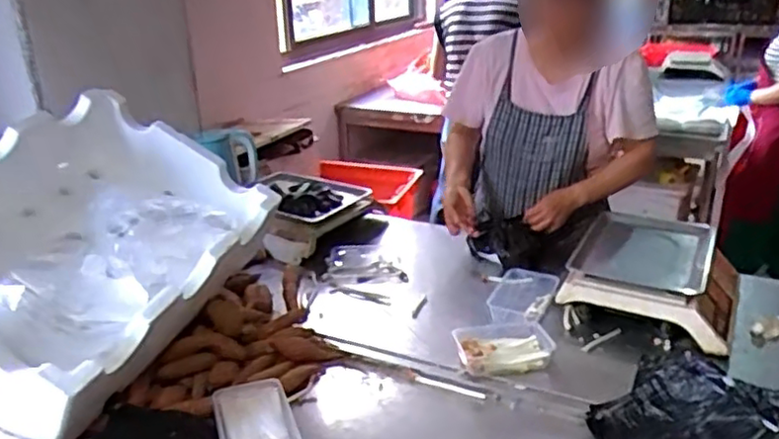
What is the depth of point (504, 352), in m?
1.168
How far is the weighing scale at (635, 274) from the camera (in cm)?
133.3
